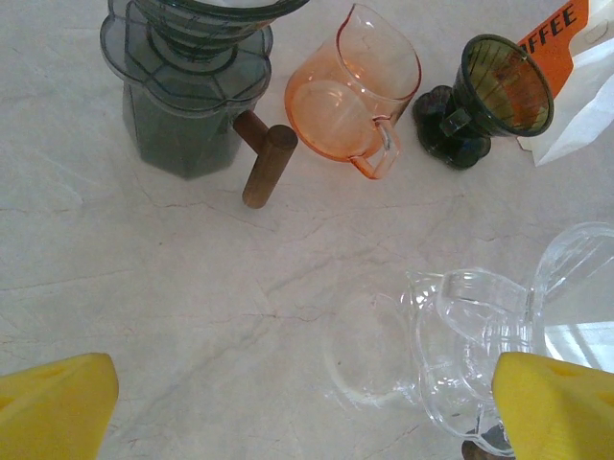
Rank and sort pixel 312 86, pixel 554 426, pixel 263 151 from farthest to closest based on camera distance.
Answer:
pixel 312 86 > pixel 263 151 > pixel 554 426

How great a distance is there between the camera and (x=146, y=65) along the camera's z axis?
20.0 centimetres

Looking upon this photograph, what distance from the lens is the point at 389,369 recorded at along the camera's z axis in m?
0.304

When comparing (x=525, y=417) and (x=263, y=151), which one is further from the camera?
(x=263, y=151)

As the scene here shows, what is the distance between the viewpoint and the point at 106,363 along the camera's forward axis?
9.0 centimetres

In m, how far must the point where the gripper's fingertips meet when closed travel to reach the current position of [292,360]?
0.196

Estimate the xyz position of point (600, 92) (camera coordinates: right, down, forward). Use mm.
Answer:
(312, -145, 389)

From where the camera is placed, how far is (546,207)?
430 mm

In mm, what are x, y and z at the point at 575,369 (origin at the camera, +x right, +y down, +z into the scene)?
(58, 29, 79)

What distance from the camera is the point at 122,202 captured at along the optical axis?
26.9 cm

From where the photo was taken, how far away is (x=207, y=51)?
19.5 centimetres

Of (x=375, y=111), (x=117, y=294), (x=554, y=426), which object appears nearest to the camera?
(x=554, y=426)

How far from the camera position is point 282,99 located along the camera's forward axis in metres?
0.346

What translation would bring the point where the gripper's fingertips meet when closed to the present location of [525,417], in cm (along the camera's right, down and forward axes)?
(4.8, 0.5, -1.2)

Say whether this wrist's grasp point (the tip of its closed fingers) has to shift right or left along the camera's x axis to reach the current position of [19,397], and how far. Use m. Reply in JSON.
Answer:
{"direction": "left", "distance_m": 0.053}

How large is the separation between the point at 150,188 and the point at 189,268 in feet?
0.221

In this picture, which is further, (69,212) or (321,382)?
(321,382)

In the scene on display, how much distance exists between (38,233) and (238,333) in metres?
0.149

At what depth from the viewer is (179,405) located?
0.245 meters

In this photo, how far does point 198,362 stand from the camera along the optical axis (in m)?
0.257

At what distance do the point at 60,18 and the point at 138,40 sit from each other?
0.498 ft

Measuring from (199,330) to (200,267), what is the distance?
0.044 meters

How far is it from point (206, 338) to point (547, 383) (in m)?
0.226

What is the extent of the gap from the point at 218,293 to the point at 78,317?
90 mm

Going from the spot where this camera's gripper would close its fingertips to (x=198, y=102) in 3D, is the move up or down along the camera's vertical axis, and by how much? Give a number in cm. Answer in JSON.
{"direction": "up", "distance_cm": 10.6}

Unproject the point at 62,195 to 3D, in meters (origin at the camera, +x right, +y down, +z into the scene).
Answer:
(-0.164, -0.024, 0.257)

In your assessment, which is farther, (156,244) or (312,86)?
(312,86)
